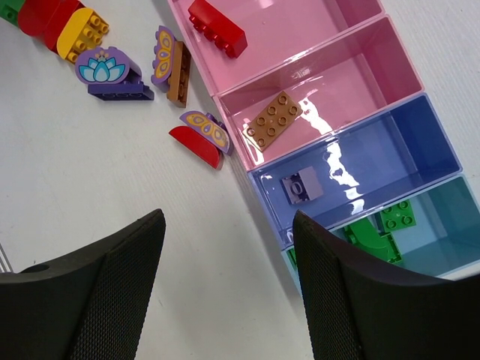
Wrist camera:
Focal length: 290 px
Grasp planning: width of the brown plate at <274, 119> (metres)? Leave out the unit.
0.032
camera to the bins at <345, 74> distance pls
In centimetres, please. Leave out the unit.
31.8
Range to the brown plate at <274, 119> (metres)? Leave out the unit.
0.318
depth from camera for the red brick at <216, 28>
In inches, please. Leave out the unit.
11.9
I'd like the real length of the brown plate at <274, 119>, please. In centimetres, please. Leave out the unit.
6.1
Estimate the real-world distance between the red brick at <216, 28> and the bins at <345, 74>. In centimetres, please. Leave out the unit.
14.6
